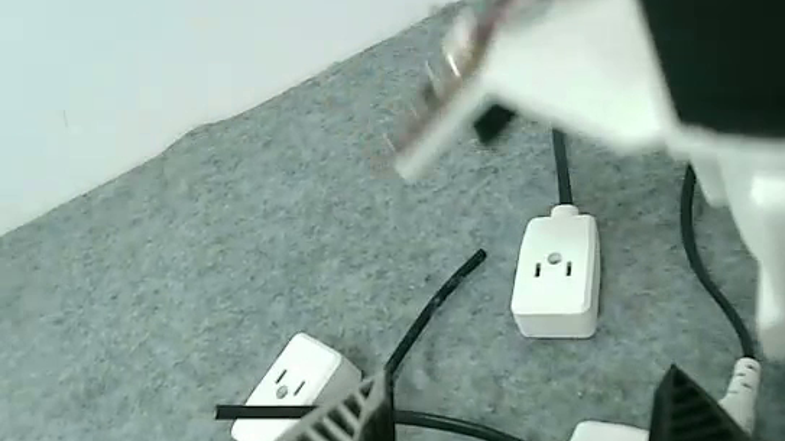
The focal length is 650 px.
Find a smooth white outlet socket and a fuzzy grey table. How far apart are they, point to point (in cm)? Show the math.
Smooth white outlet socket: at (557, 273), depth: about 24.7 cm
Fuzzy grey table: at (175, 258), depth: about 37.3 cm
Gap in the image plane: about 20.0 cm
Depth gap = 37.3 - 24.7 = 12.6 cm
Distance = sqrt(gap in the image plane^2 + depth gap^2) = sqrt(20.0^2 + 12.6^2) = 23.6 cm
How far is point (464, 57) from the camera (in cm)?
12.6
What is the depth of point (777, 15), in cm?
7.1
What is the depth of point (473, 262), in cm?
28.8
